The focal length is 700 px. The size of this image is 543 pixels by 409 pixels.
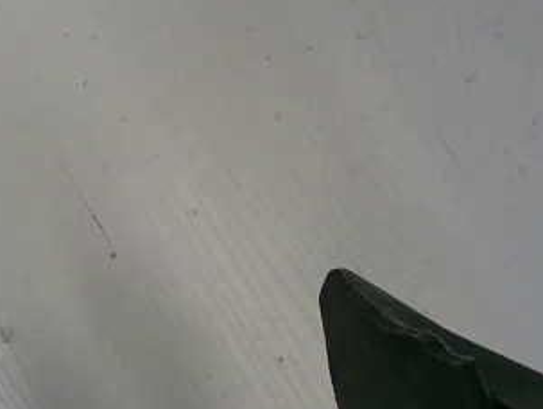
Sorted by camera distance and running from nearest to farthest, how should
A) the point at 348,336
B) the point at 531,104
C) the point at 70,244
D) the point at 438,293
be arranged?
the point at 348,336 → the point at 70,244 → the point at 438,293 → the point at 531,104

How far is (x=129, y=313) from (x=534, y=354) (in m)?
0.153

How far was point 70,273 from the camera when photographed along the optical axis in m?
0.250

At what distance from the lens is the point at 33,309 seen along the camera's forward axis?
0.805 ft

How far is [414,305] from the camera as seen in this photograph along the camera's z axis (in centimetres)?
27.5

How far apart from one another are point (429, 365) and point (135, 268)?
0.567ft

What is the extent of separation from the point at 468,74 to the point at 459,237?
0.217 feet

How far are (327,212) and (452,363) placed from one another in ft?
0.580

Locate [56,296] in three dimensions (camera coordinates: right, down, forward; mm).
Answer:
(-78, 34, 248)

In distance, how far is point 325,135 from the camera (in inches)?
10.98

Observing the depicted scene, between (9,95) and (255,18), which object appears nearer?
(9,95)

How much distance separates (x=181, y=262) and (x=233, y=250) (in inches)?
0.79

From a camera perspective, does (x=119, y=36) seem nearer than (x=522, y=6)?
Yes

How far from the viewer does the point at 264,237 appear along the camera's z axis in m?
0.267

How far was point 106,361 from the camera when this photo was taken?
24.8 centimetres

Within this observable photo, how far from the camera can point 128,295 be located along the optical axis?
0.831 ft

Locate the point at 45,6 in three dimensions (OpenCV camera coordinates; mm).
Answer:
(-88, -78, 265)

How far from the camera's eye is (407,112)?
287 millimetres

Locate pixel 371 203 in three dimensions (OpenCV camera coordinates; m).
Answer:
(0.037, 0.000, 0.278)

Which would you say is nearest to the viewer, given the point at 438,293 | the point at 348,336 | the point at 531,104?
the point at 348,336

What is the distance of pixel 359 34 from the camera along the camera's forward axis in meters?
0.289

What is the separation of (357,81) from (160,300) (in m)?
0.116

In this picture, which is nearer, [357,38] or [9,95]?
[9,95]
